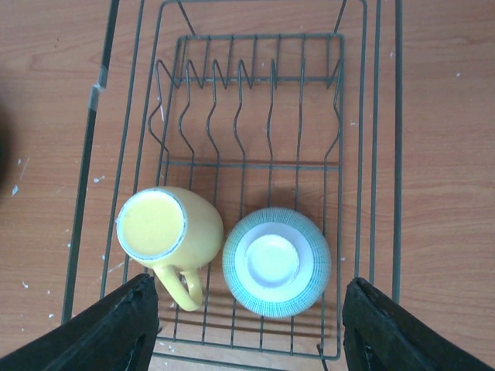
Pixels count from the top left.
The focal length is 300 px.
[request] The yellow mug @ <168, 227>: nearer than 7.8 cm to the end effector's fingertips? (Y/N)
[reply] N
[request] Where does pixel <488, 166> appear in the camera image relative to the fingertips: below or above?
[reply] above
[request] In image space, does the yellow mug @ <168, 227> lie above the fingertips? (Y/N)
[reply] Y
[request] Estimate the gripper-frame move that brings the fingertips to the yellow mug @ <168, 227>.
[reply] left by 6.3 cm, down by 6.4 cm, forward by 12.0 cm
